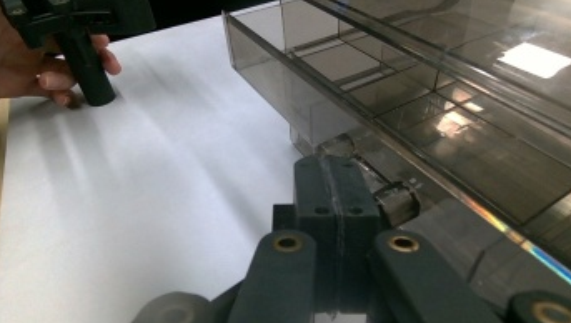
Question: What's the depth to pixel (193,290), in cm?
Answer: about 17.8 centimetres

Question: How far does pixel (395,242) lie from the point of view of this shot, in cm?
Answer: about 6.8 centimetres

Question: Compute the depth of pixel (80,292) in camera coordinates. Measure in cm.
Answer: about 18.4 centimetres

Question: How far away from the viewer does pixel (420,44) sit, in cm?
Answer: about 12.4 centimetres

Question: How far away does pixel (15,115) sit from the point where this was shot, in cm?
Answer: about 31.8 centimetres

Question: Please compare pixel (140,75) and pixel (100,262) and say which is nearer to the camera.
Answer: pixel (100,262)

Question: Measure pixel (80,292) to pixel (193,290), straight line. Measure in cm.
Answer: about 5.9 centimetres

